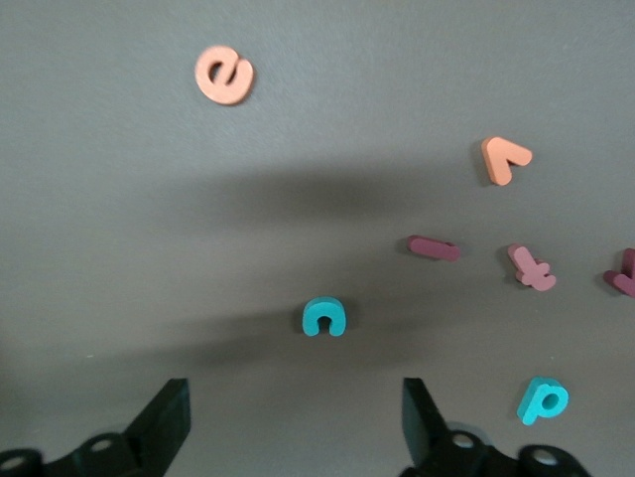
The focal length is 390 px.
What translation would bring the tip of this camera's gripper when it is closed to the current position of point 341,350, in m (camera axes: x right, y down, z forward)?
(0.023, 0.002, 0.065)

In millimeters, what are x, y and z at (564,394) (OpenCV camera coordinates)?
(153, 95, 239)

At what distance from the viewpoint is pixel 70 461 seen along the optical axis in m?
0.104

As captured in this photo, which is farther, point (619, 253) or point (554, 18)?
point (619, 253)

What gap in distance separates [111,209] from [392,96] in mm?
156

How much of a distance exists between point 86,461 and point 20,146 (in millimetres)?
163

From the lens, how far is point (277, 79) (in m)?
0.188

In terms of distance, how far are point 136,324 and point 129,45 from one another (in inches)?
5.70

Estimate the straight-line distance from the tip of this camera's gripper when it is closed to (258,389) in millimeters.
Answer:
78

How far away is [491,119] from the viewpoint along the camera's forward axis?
0.199 meters

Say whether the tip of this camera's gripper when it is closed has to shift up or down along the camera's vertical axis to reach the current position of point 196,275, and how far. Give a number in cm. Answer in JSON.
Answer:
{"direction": "up", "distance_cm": 4.4}

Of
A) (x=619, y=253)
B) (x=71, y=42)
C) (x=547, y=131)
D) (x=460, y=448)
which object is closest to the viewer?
(x=460, y=448)

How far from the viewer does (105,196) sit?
19.7 cm

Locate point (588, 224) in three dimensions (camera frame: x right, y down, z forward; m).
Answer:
(0.154, -0.011, 0.218)

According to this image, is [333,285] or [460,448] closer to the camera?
[460,448]

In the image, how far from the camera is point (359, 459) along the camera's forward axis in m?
0.251

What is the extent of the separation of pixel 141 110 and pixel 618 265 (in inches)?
11.00

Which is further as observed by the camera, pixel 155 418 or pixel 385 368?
pixel 385 368

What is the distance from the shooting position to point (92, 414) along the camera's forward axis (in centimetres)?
23.0

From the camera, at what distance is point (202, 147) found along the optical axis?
19.4 cm

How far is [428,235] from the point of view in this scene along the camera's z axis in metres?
0.214

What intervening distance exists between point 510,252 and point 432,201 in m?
0.055

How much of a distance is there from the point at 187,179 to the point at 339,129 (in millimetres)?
82

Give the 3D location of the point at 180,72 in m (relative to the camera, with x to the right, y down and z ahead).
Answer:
(-0.068, -0.082, 0.184)

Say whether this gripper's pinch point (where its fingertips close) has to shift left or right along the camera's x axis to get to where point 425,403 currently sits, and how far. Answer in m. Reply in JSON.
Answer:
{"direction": "right", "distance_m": 0.045}

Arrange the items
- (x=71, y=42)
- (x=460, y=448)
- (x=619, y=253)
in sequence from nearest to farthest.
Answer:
(x=460, y=448)
(x=71, y=42)
(x=619, y=253)

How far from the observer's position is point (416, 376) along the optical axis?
237 mm
